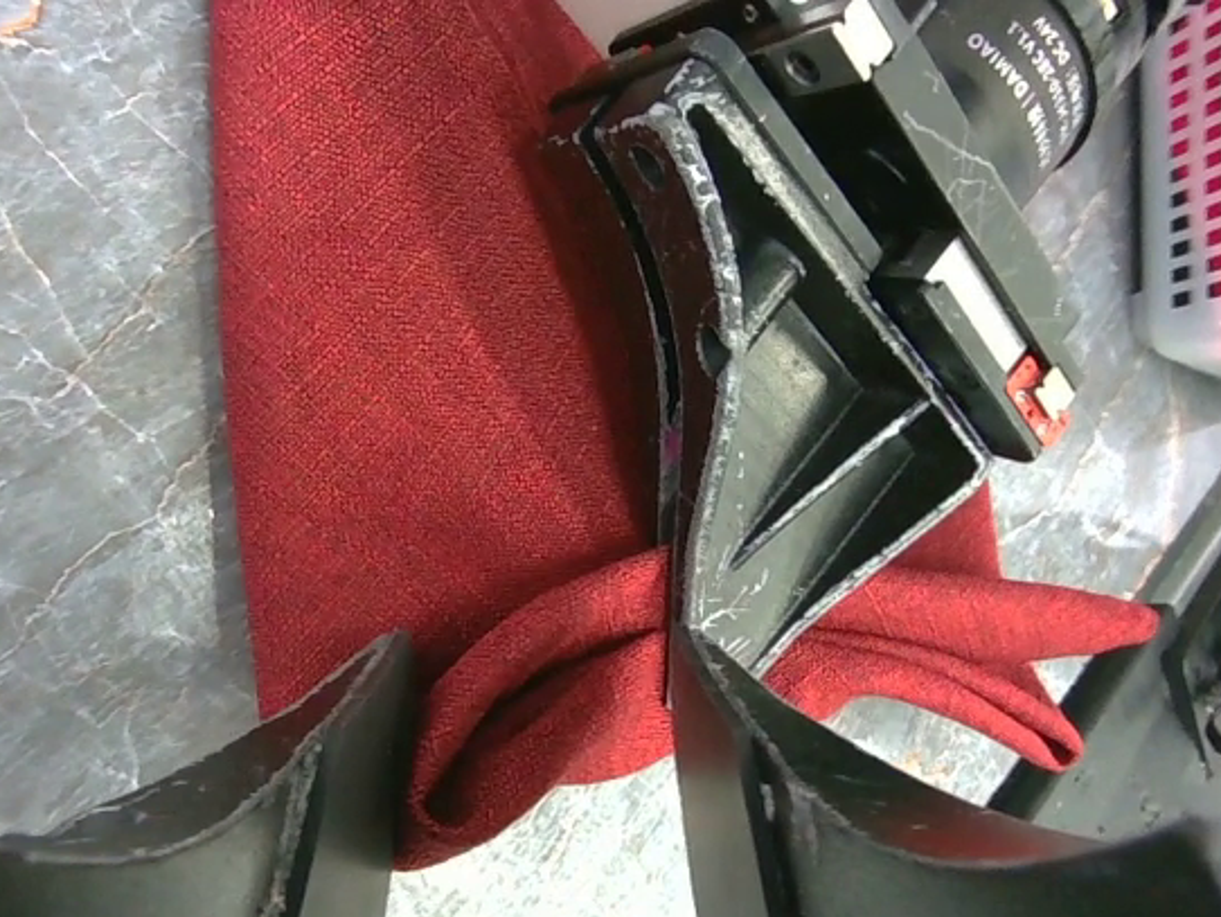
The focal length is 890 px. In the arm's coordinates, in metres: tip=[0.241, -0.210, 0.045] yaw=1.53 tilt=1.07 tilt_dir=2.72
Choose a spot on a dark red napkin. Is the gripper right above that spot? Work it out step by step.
Dark red napkin: pixel (440, 395)
Spot straight below the gripper: (486, 650)
Offset right in the picture ≈ -0.004 m
Offset up in the picture ≈ 0.050 m
Picture right, in the arm's axes = (cos(yaw), sin(yaw)) = (cos(1.53), sin(1.53)) = (0.041, 0.999)
Picture up, in the arm's axes = (-sin(yaw), cos(yaw)) = (-0.999, 0.041)
Move = offset right × picture right + offset up × picture up = -0.004 × (0.041, 0.999) + 0.050 × (-0.999, 0.041) = (-0.050, -0.002) m
Goal = tip + move = (0.241, -0.210) + (-0.050, -0.002) = (0.191, -0.212) m
Length of the move = √((-0.050)² + (-0.002)²) = 0.050 m
Lined up (within 0.02 m)? 0.050 ≥ 0.02, so no
